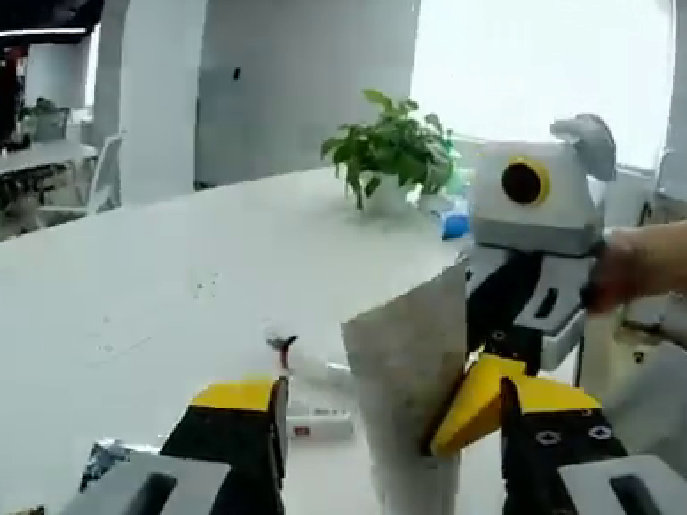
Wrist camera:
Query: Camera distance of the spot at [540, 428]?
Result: 7.4cm
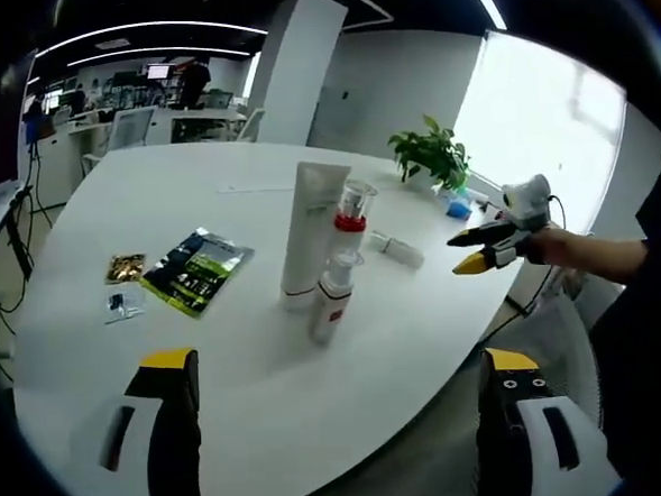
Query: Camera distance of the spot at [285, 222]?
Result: 48.1cm
